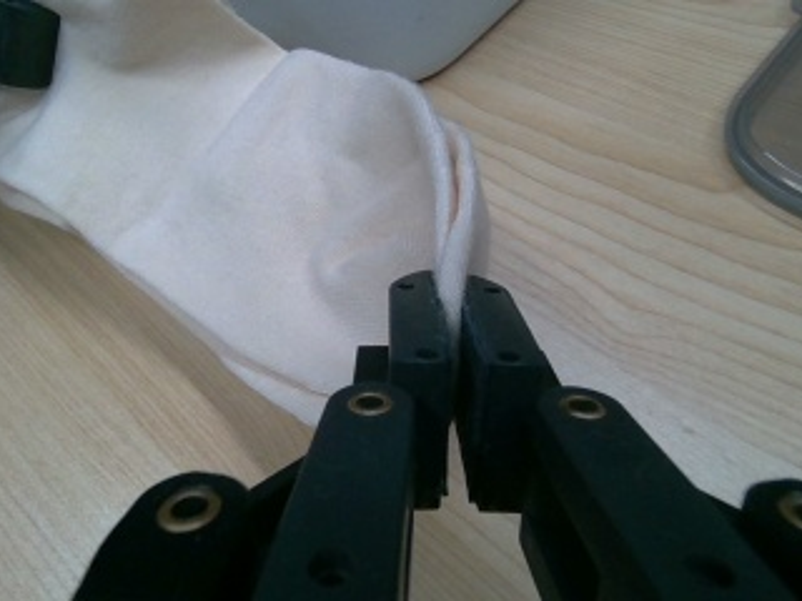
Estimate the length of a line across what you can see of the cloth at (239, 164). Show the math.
True span ≈ 7.4 cm
Endpoints: (147, 288), (321, 56)
Apparent span = √((321 - 147)² + (288 - 56)²) = 290 px
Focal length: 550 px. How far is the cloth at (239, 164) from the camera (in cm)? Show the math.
Depth = focal length · true span / apparent span = 550 · 7.4 / 290 = 14.0 cm
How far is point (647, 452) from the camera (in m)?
0.062
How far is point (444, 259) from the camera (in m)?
0.103
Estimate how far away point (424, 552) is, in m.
0.121
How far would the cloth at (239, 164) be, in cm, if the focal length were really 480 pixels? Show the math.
Depth = focal length · true span / apparent span = 480 · 7.4 / 290 = 12.2 cm
